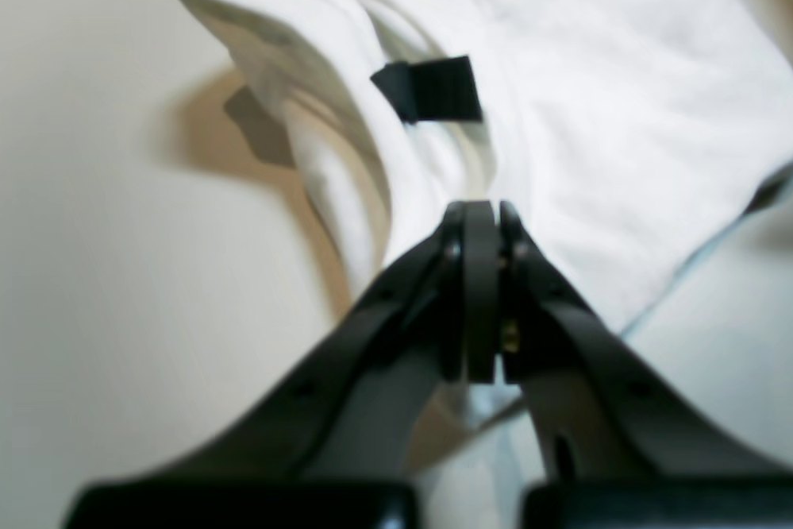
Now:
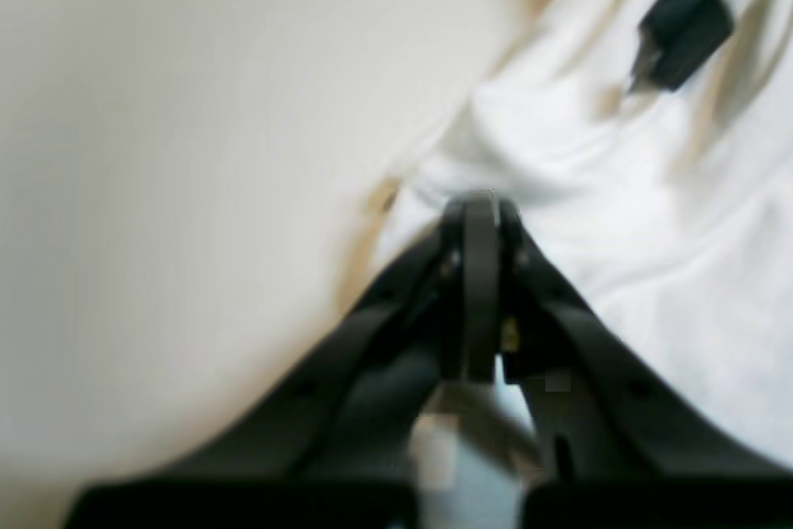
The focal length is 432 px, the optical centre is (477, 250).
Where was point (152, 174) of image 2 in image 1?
[150, 27]
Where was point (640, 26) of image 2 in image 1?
out of view
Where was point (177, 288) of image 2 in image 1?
[166, 87]
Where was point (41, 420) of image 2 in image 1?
[83, 168]
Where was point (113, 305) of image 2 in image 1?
[127, 101]
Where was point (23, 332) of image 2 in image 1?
[73, 122]
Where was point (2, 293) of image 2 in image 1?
[60, 102]
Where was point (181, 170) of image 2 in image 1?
[168, 23]
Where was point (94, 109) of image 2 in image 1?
out of view
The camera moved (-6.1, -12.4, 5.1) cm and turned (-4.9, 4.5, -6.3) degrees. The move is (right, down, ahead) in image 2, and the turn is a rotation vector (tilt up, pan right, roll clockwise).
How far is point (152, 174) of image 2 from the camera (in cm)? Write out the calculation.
In image 1: (150, 27)
Lens distortion: small
Without the rotation = (150, 27) rotated by (4.9, -4.5, 6.3) degrees = (105, -81)
Parallax in y = -81 - 174 = -255 px
Pixels from centre = -81 - 250 = -331 px
Depth = (focal length * move down - pixels from centre * move ahead) / parallax = (432 * (-12.4) - (-331) * 5.1) / (-255) = (-5356.8 - (-1688.1)) / (-255) = -3668.7 / (-255) = 14.4 cm
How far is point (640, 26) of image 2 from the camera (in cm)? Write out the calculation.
In image 1: out of view, so can't triangulate
Depth by eye: about 12.7 cm
